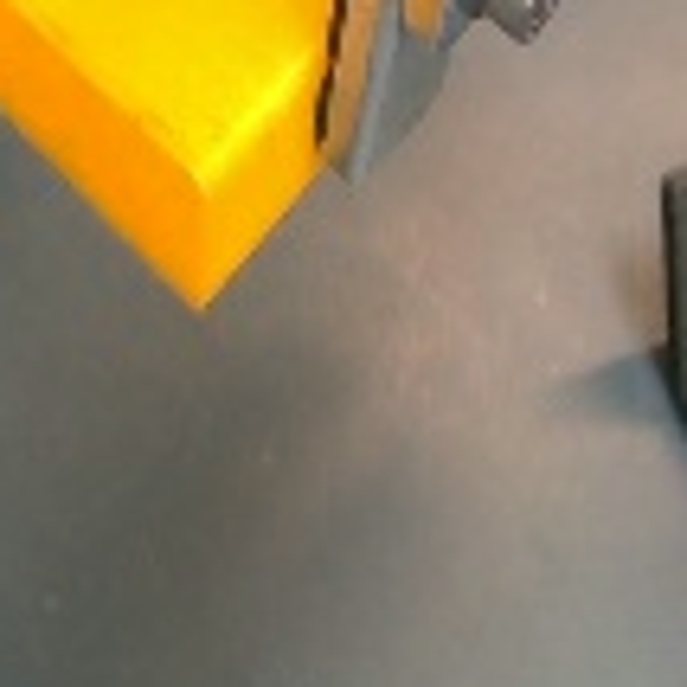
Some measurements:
<question>Camera distance of pixel (388, 349)? I need it in mm.</question>
<answer>From where the picture was taken, pixel (388, 349) is about 272 millimeters away.</answer>
<question>Checking: how far is pixel (22, 99) from my camera right now? I need it in mm.</question>
<answer>Along the camera's viewing axis, pixel (22, 99) is 140 millimeters out.</answer>
<question>Let me know whether pixel (670, 253) is farther from the camera than 600 millimeters. Yes or no?</question>
<answer>No.</answer>
<question>checking depth order, pixel (208, 247) or pixel (664, 426) nearer the camera?</question>
<answer>Between pixel (208, 247) and pixel (664, 426), the one closer to the camera is pixel (208, 247).</answer>
